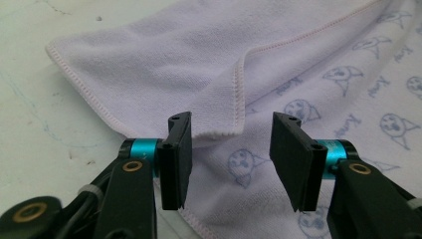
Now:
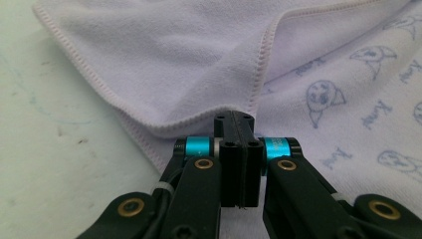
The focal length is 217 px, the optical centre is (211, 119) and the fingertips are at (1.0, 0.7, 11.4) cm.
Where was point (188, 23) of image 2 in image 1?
[180, 54]
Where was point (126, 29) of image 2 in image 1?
[126, 63]
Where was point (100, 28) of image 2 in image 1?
[103, 63]
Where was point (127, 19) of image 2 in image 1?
[127, 55]
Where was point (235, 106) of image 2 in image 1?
[223, 126]
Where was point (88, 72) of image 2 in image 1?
[94, 102]
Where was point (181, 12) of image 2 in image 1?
[173, 45]
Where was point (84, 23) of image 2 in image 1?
[90, 60]
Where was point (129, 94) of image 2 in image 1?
[130, 119]
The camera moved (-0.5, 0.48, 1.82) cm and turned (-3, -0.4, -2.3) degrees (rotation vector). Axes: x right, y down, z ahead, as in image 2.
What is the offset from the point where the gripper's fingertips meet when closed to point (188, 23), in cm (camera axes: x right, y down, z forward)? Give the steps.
In image 1: (180, 54)
Lens distortion: small
Without the rotation = (180, 54) rotated by (3, 0.4, 2.3) degrees = (184, 40)
Parallax in y = 40 - 23 = 17 px
Pixels from centre = 40 - 119 = -79 px
Depth = (focal length * move down - pixels from centre * move ahead) / parallax = (217 * 0.48 - (-79) * 1.82) / 17 = (104.16 - (-143.78)) / 17 = 247.94 / 17 = 14.6 cm
Right of the camera = (x - centre x) * depth / focal length = (188 - 211) * 14.6 / 217 = -1.5 cm
Down from the camera = (y - centre y) * depth / focal length = (23 - 119) * 14.6 / 217 = -6.5 cm
From the fingertips = (right, down, depth) - fingertips = (-1.5, -6.5, 14.6) - (1.0, 0.7, 11.4) = (-2.5, -7.2, 3.2) cm
Between the fingers? no
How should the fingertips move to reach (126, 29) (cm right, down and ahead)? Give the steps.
In image 1: (126, 63)
Lens distortion: small, but the parallax is too slight for a reliable depth
Depth by eye ≈ 13.6 cm
Right of the camera = (x - centre x) * depth / focal length = (126 - 211) * 13.6 / 217 = -5.3 cm
Down from the camera = (y - centre y) * depth / focal length = (29 - 119) * 13.6 / 217 = -5.6 cm
From the fingertips = (right, down, depth) - fingertips = (-5.3, -5.6, 13.6) - (1.0, 0.7, 11.4) = (-6.3, -6.3, 2.2) cm
Between the fingers? no
